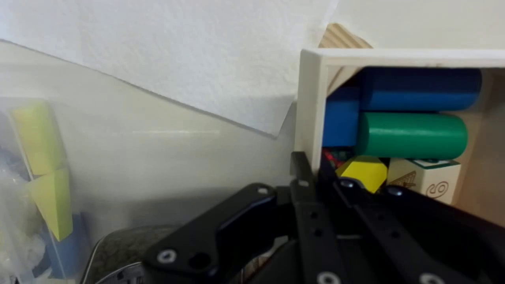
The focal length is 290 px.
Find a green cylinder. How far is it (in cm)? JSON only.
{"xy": [414, 136], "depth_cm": 16.7}
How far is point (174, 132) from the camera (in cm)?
28.0
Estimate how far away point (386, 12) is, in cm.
25.1
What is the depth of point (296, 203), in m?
0.106
